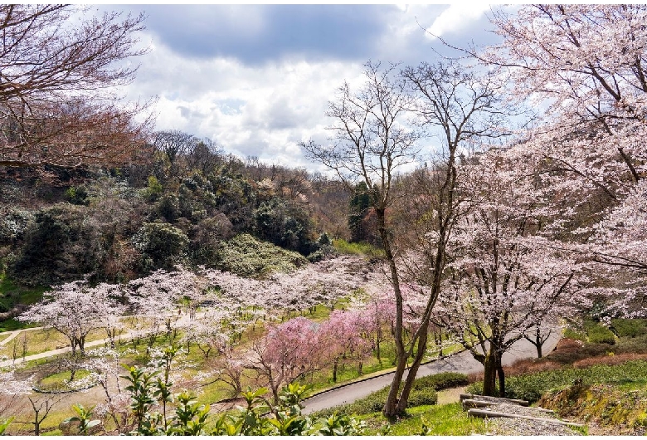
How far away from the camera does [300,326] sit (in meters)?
17.6

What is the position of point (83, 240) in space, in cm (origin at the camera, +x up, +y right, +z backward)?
(-146, -1724, -2523)

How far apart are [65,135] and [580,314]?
21.4m

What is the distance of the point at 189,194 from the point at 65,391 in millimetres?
22365

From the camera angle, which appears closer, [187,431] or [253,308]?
[187,431]

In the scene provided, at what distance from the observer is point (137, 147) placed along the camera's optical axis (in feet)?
17.9

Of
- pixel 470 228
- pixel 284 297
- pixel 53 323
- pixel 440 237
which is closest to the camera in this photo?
pixel 440 237

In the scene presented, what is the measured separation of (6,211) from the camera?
2650cm

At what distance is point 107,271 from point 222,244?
9.47 m

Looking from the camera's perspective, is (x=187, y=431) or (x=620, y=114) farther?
(x=620, y=114)

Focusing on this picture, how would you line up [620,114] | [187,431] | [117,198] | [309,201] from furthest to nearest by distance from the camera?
[309,201] > [117,198] > [620,114] > [187,431]

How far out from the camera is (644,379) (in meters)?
8.86

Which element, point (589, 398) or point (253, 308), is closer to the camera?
point (589, 398)

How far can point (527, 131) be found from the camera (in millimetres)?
5941

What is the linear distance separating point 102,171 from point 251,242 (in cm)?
1582

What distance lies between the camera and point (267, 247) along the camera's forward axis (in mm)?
34250

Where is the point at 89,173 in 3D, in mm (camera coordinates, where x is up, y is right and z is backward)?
(4462, -22232, -33469)

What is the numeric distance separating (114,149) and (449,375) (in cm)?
1428

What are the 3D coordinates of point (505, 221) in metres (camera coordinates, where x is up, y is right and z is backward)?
(-0.03, 4.90, -9.46)

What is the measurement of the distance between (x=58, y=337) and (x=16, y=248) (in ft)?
36.1

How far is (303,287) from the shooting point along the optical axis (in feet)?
82.5

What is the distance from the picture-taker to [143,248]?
2695cm

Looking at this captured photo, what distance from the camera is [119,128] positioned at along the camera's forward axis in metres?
5.00
